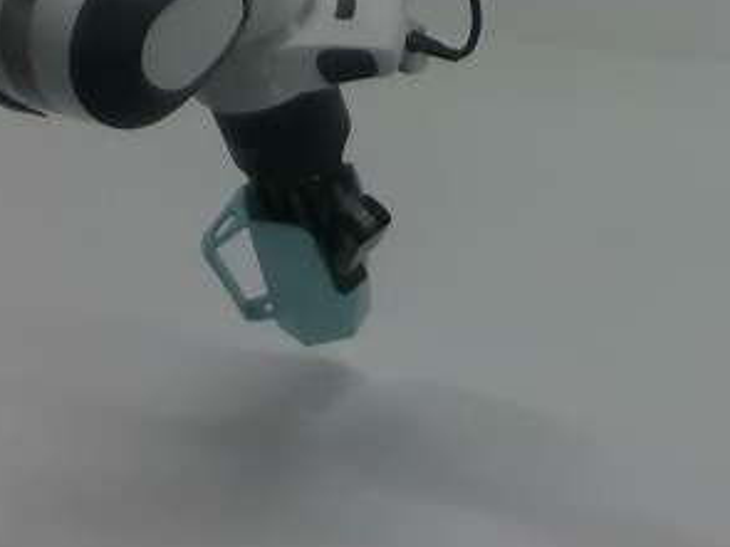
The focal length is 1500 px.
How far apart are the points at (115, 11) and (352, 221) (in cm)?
23.6
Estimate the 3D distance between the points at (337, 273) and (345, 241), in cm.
6.3
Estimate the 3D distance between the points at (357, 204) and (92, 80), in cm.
22.4
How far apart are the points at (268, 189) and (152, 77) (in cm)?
25.2
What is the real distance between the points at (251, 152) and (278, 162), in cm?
1.6
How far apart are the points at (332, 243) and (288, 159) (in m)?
0.092
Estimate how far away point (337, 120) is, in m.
0.864
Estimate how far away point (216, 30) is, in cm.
73.1
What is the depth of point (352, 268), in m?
0.948
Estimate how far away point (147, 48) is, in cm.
69.8
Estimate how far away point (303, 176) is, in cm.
88.4
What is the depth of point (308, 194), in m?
0.892
